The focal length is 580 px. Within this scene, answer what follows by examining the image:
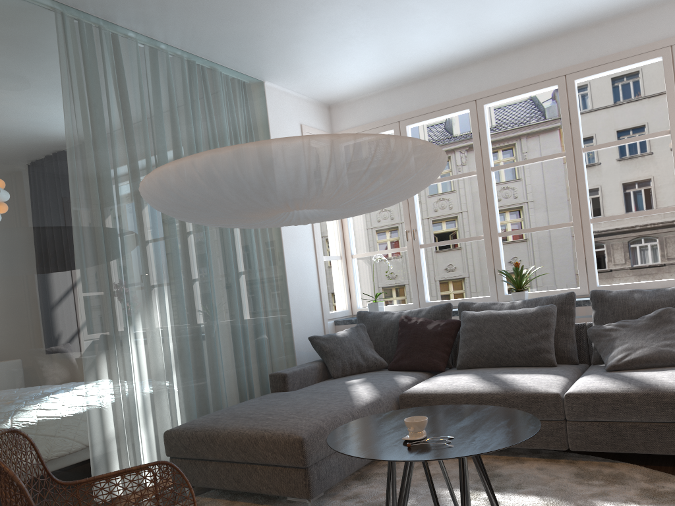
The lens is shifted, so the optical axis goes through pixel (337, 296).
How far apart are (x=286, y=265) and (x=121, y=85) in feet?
5.89

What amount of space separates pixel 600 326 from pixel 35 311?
10.5ft

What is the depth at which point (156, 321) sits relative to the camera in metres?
3.51

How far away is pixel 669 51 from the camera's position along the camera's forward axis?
398 cm

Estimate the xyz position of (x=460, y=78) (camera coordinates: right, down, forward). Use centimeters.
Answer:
(101, -179, 477)

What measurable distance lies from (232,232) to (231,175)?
6.46ft

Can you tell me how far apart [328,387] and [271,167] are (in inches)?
77.3

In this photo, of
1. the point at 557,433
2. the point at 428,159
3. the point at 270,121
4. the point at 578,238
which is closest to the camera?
the point at 428,159

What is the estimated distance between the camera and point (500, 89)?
181 inches

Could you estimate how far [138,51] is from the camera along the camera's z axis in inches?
141

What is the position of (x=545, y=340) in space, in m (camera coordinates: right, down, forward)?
(1.33, 0.28, 3.73)

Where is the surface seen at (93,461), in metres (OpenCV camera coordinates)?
(-1.29, 0.87, 3.08)

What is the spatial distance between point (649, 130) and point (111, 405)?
5855cm

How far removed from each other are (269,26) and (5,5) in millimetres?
1491

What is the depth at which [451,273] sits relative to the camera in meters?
63.1

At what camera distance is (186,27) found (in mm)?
3596

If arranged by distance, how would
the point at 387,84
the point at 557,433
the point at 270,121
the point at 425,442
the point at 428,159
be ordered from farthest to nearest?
the point at 387,84 → the point at 270,121 → the point at 557,433 → the point at 428,159 → the point at 425,442

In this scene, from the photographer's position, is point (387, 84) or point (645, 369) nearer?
point (645, 369)

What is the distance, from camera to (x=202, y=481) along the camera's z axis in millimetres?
3108

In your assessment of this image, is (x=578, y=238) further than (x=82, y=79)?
Yes

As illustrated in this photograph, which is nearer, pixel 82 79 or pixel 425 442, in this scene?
pixel 425 442

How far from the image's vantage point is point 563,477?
2910 mm

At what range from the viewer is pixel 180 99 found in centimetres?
384
